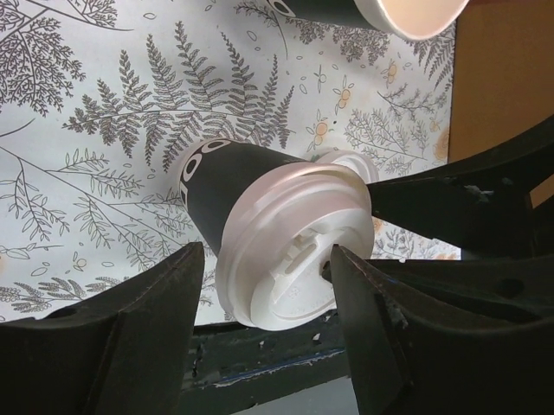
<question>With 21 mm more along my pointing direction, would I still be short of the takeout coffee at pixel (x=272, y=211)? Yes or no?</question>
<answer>no</answer>
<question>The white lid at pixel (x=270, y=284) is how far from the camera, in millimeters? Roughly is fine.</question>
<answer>148 mm</answer>
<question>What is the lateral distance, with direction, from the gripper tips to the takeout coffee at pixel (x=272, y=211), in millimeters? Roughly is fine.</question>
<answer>right: 2 mm</answer>
